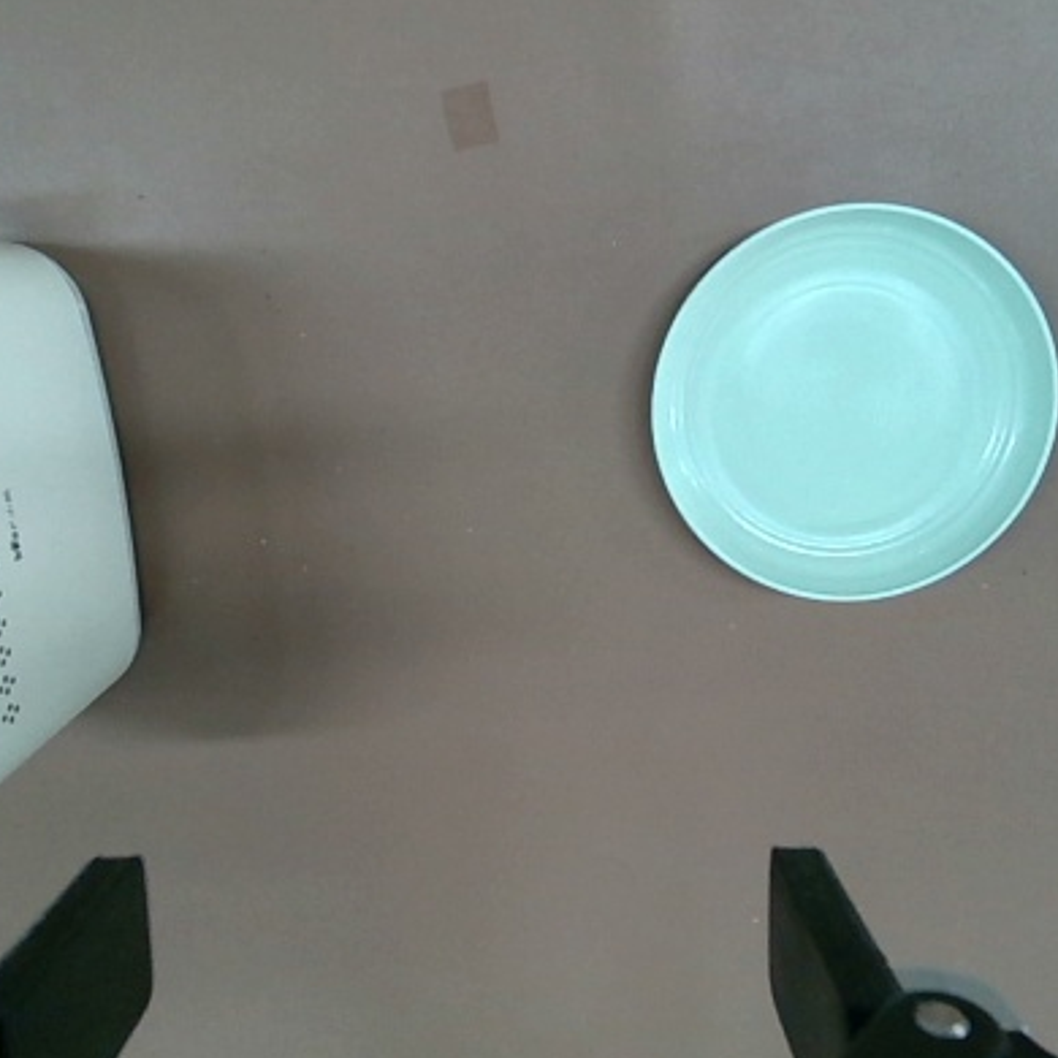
[request] Does the mint-green plate near x=858, y=373 have a width larger than 10 centimeters?
[reply] Yes.
